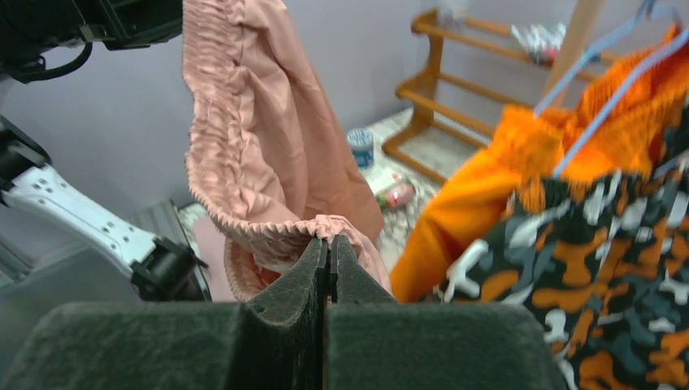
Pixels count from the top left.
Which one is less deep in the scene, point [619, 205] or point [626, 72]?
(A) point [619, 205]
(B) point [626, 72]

A

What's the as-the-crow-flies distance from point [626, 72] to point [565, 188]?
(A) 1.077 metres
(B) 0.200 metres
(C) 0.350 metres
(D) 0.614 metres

B

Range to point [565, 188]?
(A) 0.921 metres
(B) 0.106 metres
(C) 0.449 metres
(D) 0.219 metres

D

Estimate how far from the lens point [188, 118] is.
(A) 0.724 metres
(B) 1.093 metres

A

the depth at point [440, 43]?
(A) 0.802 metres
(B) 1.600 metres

A

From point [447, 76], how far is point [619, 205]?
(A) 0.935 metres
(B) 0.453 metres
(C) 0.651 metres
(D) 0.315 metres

C

